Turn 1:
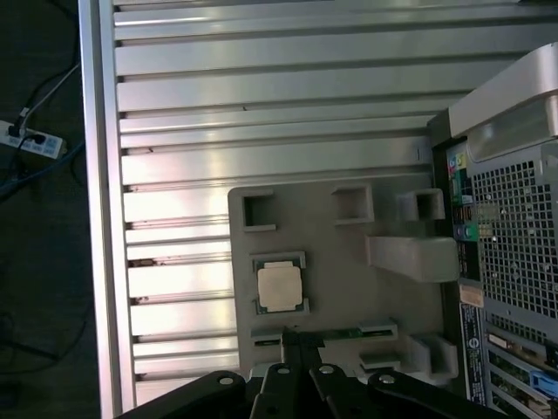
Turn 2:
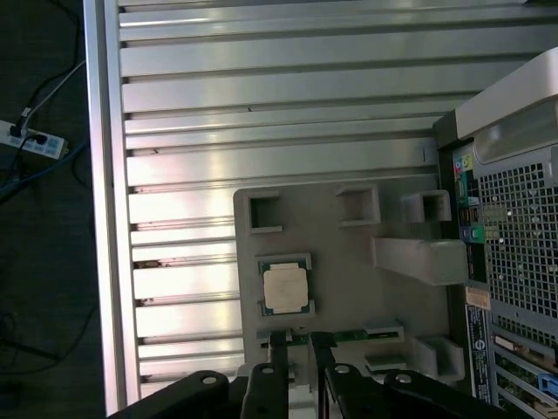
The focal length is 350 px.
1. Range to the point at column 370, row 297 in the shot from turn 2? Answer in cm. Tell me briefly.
Roughly 36.0 centimeters.
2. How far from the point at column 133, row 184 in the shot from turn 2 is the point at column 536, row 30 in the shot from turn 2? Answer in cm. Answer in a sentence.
The distance is about 47.6 centimeters.
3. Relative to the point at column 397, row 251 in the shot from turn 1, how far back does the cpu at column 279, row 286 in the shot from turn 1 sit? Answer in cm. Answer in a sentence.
It's 6.4 centimeters deeper.
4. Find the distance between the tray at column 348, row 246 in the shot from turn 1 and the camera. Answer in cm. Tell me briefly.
About 36.2 centimeters from the camera.
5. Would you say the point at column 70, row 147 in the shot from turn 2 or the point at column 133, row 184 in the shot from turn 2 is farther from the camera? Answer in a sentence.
That's the point at column 70, row 147 in the shot from turn 2.
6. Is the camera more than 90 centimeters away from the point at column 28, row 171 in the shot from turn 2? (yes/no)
yes
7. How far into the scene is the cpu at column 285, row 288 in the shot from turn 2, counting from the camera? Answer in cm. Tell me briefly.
About 34.4 centimeters from the camera.
